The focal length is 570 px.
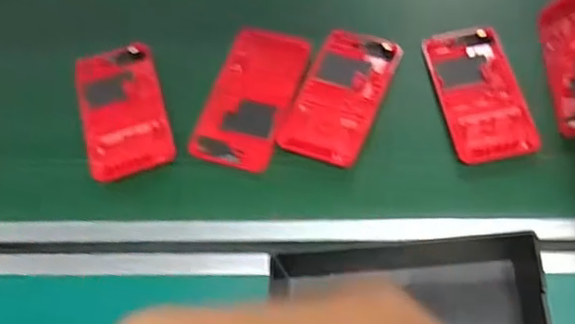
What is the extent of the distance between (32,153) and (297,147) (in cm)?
48.8

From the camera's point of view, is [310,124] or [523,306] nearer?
[523,306]

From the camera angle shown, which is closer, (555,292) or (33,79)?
(555,292)

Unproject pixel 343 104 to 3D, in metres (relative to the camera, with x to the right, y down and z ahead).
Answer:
(0.044, -0.045, 0.447)

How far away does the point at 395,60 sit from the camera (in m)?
0.462

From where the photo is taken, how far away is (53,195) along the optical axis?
801 mm

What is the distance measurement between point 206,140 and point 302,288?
0.140 meters

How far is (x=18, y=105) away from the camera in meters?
0.776

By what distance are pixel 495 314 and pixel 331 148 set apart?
17.0 cm

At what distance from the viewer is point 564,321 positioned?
0.353 meters

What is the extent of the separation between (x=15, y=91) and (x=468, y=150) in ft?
1.949

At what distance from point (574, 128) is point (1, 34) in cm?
65.7

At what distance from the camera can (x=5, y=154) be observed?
0.766 m

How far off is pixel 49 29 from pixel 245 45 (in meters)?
0.403

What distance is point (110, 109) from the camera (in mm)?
472

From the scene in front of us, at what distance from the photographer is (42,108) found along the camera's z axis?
0.793 meters

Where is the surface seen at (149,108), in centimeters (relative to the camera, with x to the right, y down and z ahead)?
(-10.8, -4.2, 48.0)

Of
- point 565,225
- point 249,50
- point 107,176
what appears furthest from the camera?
point 249,50

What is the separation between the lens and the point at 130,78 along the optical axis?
0.484 meters

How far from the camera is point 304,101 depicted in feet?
1.487

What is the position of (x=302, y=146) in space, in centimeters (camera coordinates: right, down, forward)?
(1.2, -1.1, 43.4)

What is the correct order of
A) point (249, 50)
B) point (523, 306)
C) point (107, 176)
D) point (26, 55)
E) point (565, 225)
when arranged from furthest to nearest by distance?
point (26, 55) → point (249, 50) → point (107, 176) → point (565, 225) → point (523, 306)

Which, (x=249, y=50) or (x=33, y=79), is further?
(x=33, y=79)
